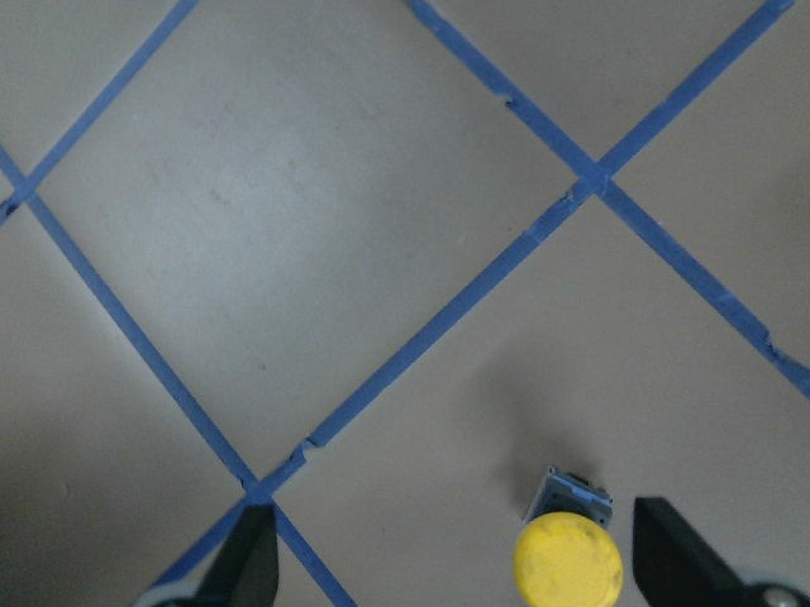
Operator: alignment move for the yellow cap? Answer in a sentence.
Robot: Relative to where the gripper currently aims, the yellow cap lies 1.9 inches right and 1.7 inches down.
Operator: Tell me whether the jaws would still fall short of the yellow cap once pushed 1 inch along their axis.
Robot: yes
